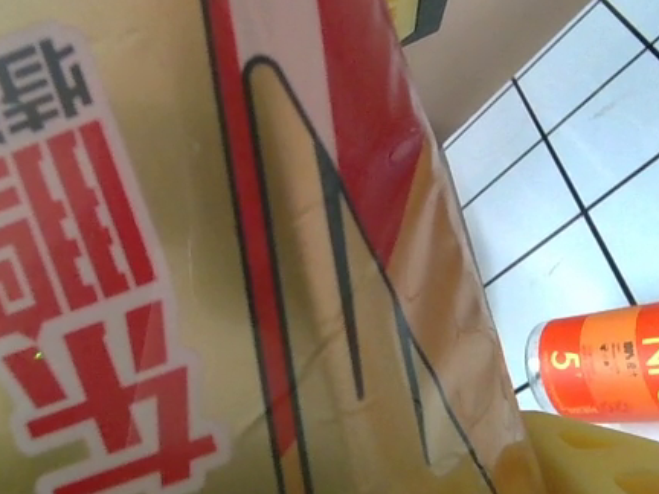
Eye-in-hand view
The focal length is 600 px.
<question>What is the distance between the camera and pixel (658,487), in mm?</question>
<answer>75 mm from the camera.</answer>
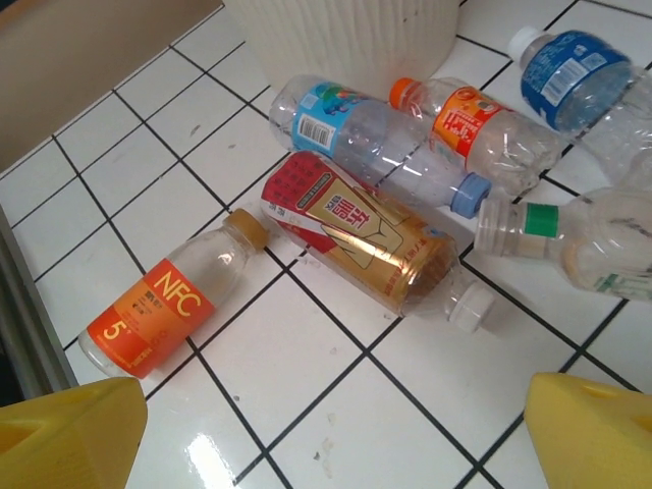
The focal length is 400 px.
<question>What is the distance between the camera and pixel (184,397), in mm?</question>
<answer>314 mm from the camera.</answer>
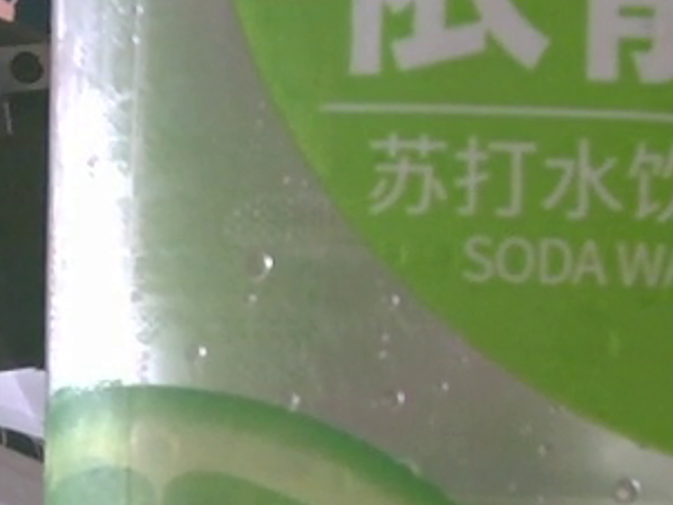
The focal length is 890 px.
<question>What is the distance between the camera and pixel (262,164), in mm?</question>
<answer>53 mm from the camera.</answer>
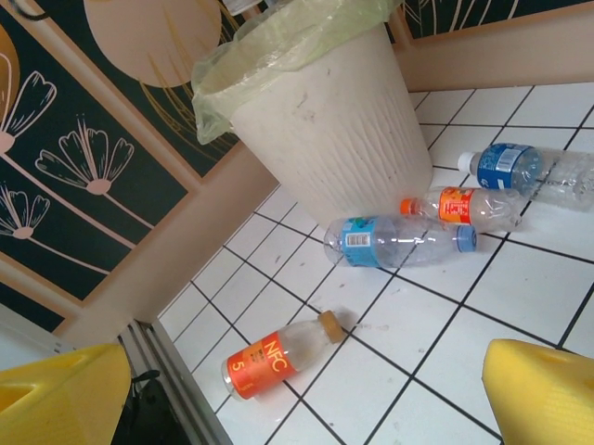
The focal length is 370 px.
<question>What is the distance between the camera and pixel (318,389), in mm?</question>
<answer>444 mm from the camera.</answer>
